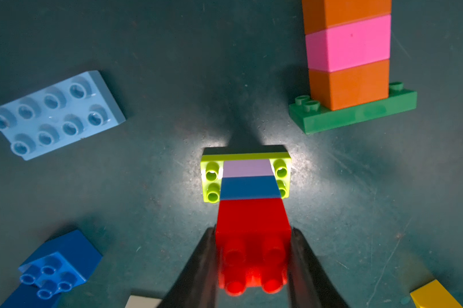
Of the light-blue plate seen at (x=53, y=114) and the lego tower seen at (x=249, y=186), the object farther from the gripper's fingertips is the light-blue plate.
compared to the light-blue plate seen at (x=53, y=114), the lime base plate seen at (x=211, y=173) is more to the right in this shot.
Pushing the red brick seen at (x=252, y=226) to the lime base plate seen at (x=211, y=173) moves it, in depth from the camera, farther
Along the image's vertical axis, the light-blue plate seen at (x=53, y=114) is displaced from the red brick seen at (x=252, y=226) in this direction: up.
